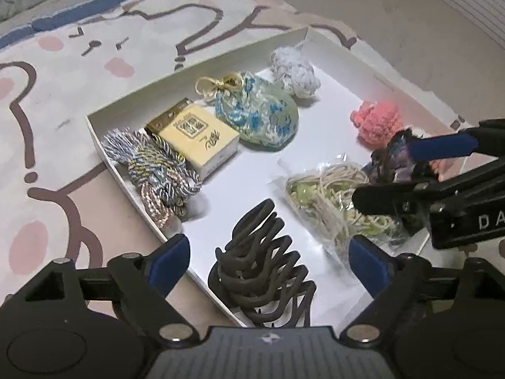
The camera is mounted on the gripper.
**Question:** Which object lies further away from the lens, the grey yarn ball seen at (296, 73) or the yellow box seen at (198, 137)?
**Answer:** The grey yarn ball lies farther out.

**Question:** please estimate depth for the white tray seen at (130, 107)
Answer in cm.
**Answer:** That's 27.3 cm.

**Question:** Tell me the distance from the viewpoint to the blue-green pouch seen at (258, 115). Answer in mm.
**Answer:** Approximately 300 mm.

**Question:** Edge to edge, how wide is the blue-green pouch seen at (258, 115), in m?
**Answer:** It measures about 0.097 m.

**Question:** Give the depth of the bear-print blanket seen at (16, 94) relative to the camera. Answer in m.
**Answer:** I'd estimate 0.283 m.

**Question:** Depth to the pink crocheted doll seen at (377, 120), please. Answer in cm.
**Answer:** 32.8 cm, roughly.

